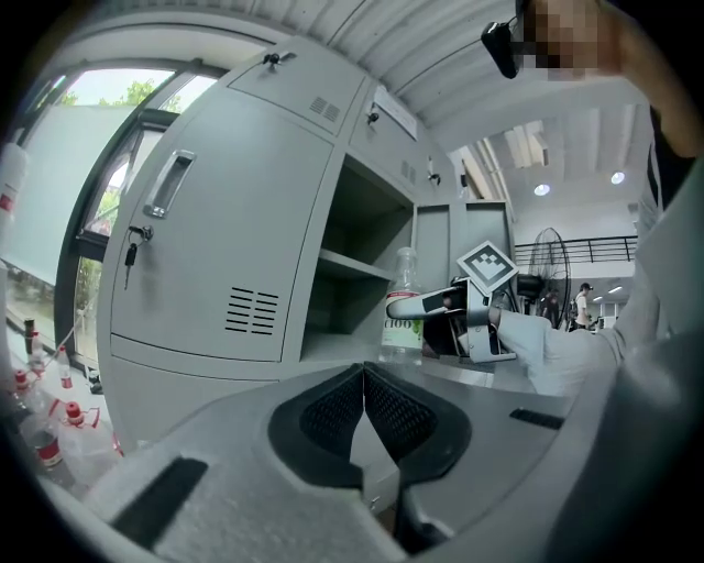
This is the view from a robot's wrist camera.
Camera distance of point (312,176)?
around 265 mm
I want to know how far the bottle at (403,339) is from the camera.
around 216 mm
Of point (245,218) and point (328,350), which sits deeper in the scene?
point (328,350)
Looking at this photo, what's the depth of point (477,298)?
around 176 mm
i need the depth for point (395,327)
around 223 mm
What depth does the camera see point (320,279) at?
around 696 mm
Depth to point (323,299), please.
around 706 mm
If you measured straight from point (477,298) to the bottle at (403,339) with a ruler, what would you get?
around 110 mm
